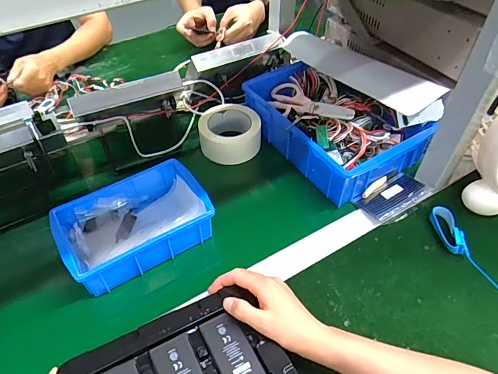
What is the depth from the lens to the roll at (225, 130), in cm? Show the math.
Edges: (198, 134), (261, 134)
Real span across the view: about 11.6 cm
Span in the image = 261 - 198 = 63 px
Focal length: about 380 px
Distance from the camera = focal length * real span / span in the image = 380 * 11.6 / 63 = 70.0 cm
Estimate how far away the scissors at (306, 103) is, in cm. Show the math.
Edges: (276, 87), (350, 119)
Real span across the view: about 14.3 cm
Span in the image = sqrt((350 - 276)^2 + (119 - 87)^2) = 81 px
Distance from the camera = focal length * real span / span in the image = 380 * 14.3 / 81 = 67.1 cm
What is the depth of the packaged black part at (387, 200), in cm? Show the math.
Edges: (366, 215), (415, 179)
Real span across the view: about 9.7 cm
Span in the image = sqrt((415 - 366)^2 + (215 - 179)^2) = 61 px
Distance from the camera = focal length * real span / span in the image = 380 * 9.7 / 61 = 60.4 cm
